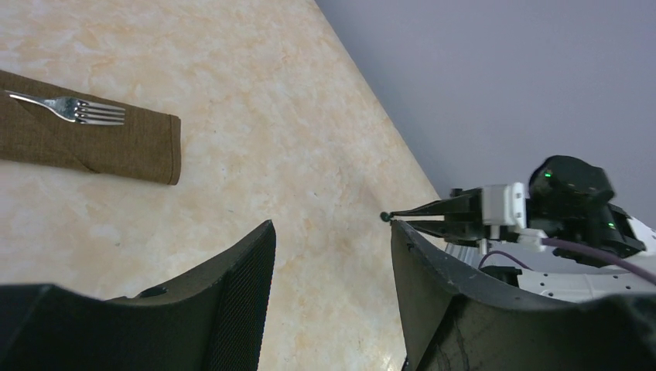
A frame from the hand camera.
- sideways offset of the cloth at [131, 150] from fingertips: left: 20.7 cm
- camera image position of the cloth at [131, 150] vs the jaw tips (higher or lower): higher
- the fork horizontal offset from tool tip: left: 24.3 cm
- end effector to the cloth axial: 16.4 cm
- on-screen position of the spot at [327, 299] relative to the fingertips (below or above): below
